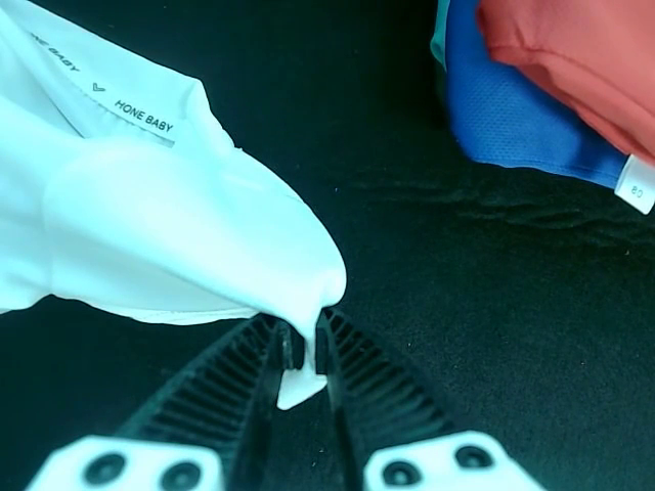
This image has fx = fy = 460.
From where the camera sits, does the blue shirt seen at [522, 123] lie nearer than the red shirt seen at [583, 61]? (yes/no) no
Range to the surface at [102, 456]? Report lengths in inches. ~2.9 in
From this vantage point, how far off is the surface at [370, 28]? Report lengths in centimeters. ~22.6 cm
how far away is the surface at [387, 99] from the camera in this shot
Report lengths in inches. ~8.9 in
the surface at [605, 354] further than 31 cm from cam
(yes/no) no
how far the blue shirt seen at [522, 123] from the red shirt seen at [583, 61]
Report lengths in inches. ~1.3 in
